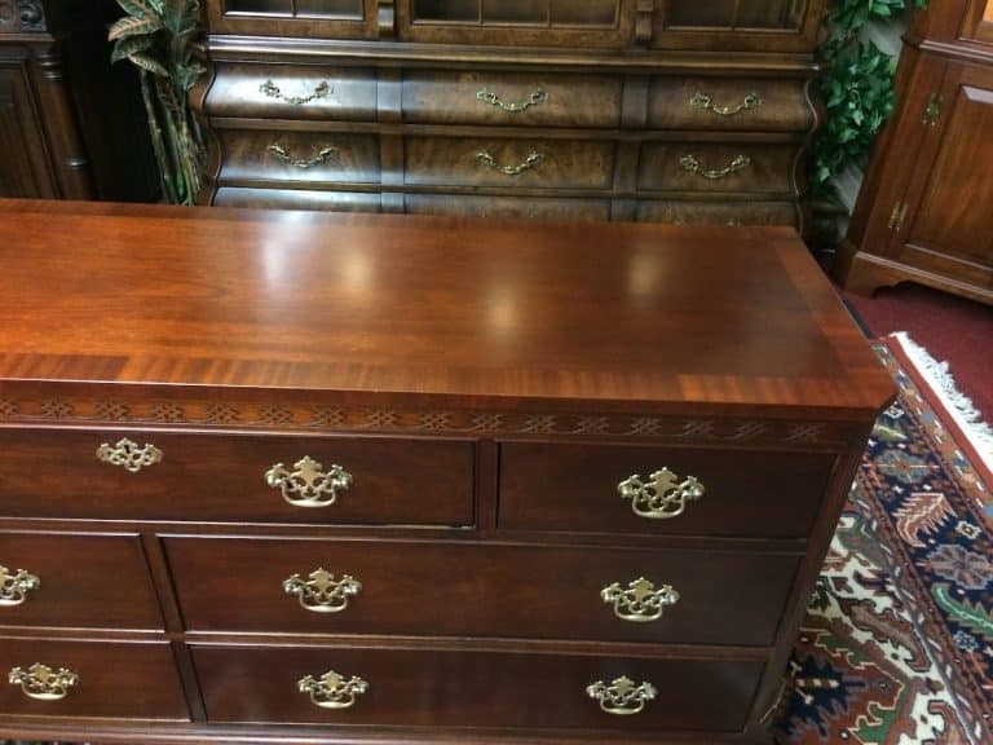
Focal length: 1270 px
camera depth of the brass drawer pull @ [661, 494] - 1.63 m
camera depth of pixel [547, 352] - 1.63 m
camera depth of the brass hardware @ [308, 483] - 1.61 m
